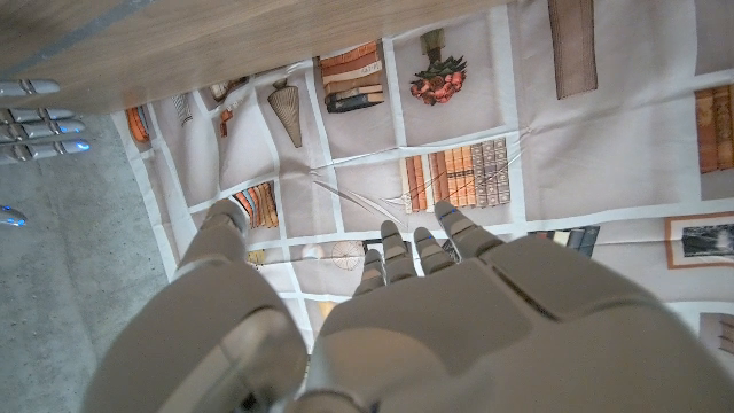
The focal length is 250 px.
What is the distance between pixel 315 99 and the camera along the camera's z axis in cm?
54.1

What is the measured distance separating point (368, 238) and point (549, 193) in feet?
1.112

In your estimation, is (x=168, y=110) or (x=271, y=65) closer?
(x=271, y=65)

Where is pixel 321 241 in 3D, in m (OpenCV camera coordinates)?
(-0.093, 0.063, 0.601)

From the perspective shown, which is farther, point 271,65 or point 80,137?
point 271,65

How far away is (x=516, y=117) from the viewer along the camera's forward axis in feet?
1.390

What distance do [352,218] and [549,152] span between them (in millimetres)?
376

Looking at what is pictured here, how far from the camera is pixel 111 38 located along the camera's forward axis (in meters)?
0.393

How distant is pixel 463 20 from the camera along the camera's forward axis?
0.429 m

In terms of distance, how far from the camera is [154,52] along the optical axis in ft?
1.467

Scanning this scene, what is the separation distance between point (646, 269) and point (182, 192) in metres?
1.043

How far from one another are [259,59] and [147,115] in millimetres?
468

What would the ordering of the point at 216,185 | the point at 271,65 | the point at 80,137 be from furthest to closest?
the point at 216,185, the point at 271,65, the point at 80,137

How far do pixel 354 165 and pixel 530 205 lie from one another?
33.1 centimetres

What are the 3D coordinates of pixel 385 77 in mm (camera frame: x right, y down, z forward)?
(47, -239, 491)

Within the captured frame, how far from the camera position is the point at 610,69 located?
0.373 meters

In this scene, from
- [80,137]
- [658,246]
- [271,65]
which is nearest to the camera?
[80,137]

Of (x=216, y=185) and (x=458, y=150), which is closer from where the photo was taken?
(x=458, y=150)

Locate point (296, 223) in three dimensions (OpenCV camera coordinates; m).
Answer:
(-0.156, 0.023, 0.614)

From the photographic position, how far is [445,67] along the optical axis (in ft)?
1.478

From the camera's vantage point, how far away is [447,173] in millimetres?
480

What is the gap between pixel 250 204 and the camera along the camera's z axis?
2.267 feet

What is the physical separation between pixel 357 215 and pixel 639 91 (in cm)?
48.3
